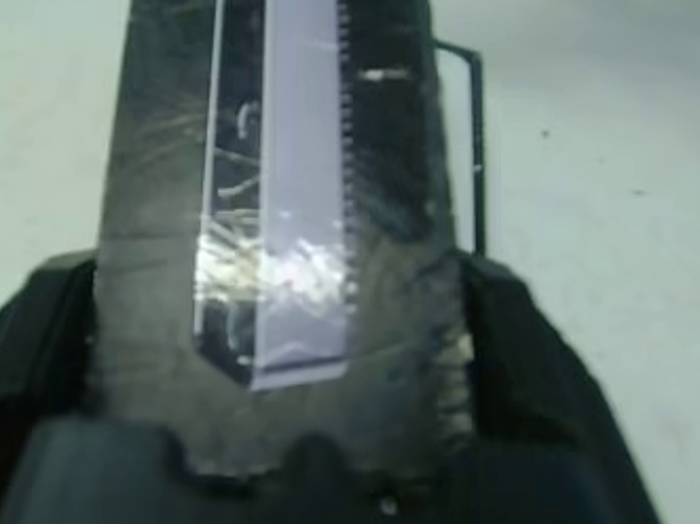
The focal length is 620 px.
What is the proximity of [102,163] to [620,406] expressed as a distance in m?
0.125

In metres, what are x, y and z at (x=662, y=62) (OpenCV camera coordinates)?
(0.110, -0.070, 0.247)

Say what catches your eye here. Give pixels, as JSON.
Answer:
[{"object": "pale window strip", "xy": [299, 172]}]

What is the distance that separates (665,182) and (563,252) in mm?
55

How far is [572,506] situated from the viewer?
0.056 m

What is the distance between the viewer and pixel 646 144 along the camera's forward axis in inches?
8.29

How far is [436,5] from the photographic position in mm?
219

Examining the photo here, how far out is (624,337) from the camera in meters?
0.157

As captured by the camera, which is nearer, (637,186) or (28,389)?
(28,389)

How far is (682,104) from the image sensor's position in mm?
233

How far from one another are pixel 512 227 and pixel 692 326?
0.051m

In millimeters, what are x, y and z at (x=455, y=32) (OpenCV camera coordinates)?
(33, -73, 213)

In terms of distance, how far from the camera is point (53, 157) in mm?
130

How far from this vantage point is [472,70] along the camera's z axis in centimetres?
20.3

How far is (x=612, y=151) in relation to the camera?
202 mm

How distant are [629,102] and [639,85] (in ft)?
0.043
